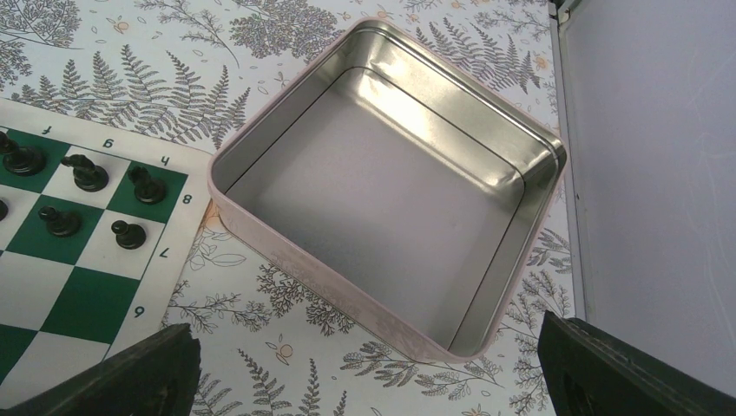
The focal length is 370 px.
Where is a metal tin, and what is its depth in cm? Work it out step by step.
Pixel: (384, 179)
Edges: (320, 296), (469, 76)
Apparent span = sqrt((469 - 320)^2 + (296 - 76)^2) = 266 px
Actual span: about 19.0 cm
Distance = focal length * actual span / apparent span = 370 * 19.0 / 266 = 26.4 cm
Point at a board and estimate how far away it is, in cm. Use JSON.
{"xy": [85, 289], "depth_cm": 21.1}
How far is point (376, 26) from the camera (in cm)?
27.6
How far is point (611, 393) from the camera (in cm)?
7.1
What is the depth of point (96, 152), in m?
0.24
